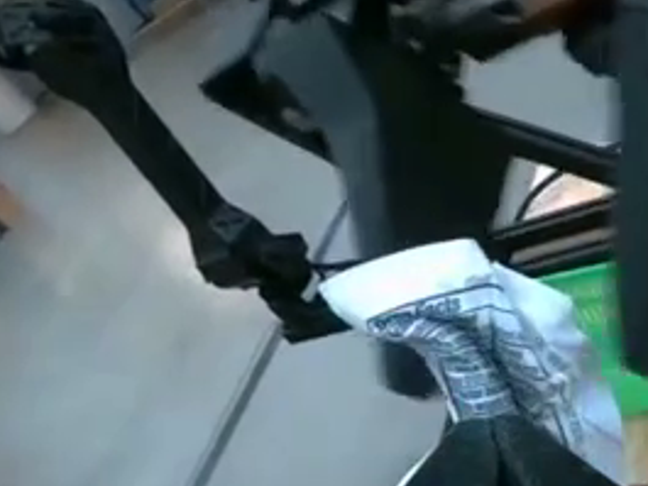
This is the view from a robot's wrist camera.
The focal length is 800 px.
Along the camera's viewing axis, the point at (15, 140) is 18.6 feet out.
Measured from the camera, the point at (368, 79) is 0.5 feet away.
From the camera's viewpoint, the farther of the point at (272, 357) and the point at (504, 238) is the point at (272, 357).
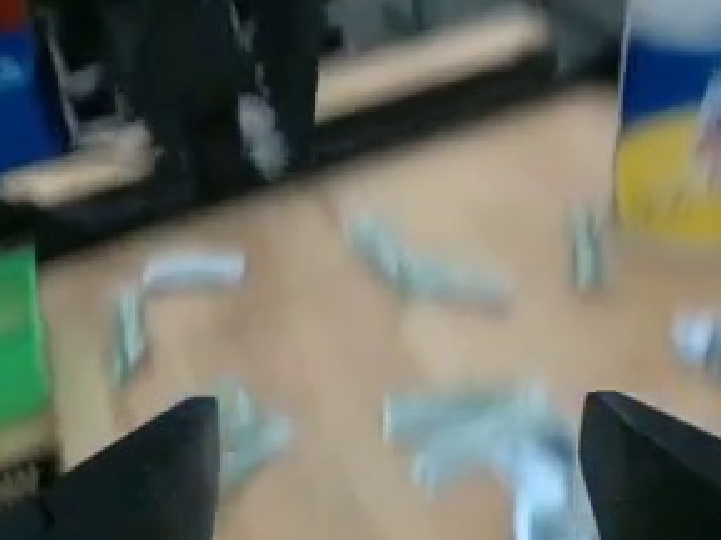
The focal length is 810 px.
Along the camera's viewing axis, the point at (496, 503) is 1.4 feet out.
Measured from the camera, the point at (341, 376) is 1.7 feet away.
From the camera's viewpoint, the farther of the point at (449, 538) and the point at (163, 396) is the point at (163, 396).
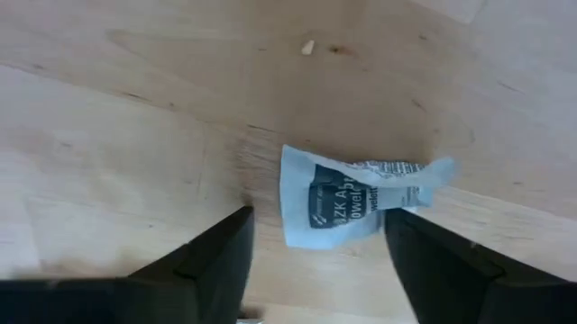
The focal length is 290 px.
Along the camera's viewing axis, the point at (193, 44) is 0.2 feet out.
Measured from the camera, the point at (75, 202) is 0.3 feet away.
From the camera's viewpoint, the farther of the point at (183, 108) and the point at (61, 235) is the point at (61, 235).
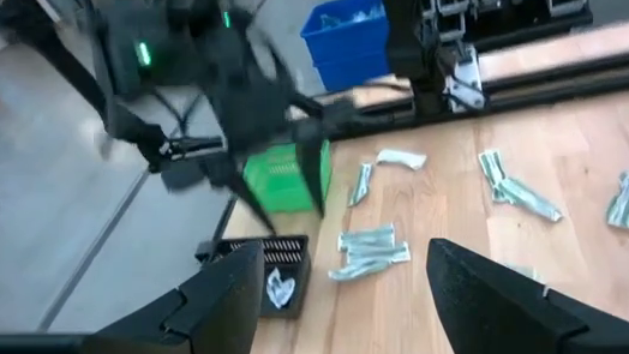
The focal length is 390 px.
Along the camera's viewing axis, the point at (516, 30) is 6.5 feet out.
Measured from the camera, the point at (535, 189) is 1.7 feet away.
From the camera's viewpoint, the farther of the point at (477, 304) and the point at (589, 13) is the point at (589, 13).
